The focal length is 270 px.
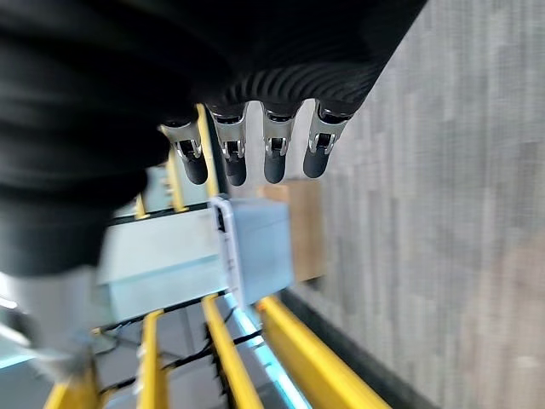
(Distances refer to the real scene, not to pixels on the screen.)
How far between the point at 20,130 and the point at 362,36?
7.2cm

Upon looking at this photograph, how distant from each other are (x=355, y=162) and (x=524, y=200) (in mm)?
413

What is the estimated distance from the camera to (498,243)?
517 mm

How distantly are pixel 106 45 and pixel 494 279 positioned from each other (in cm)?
71.8

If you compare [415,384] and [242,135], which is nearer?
[242,135]

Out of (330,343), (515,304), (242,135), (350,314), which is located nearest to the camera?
(242,135)

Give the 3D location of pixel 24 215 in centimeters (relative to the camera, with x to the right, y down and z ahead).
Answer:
(-6.1, -0.1, 7.0)

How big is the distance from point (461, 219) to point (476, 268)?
108 millimetres

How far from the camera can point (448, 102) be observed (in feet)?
1.735

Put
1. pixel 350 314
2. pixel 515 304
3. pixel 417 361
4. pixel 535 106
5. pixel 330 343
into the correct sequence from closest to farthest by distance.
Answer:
pixel 535 106 < pixel 515 304 < pixel 417 361 < pixel 350 314 < pixel 330 343

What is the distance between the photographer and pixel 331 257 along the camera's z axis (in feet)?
3.431

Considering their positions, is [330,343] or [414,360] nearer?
[414,360]

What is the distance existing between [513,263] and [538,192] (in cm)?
14.5

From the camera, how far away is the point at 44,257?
85 mm

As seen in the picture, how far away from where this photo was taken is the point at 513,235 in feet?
1.609

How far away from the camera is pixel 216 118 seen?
0.378ft

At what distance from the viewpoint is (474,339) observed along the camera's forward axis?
0.599 metres

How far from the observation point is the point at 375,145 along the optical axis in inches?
28.56

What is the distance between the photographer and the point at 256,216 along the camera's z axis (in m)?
0.924

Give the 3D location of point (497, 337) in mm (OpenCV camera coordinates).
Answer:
(494, 250, 555)

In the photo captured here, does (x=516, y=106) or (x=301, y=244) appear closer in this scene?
(x=516, y=106)

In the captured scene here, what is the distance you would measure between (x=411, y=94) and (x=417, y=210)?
0.267 metres

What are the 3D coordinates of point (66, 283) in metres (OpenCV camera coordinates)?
(-0.068, 0.023, 0.096)
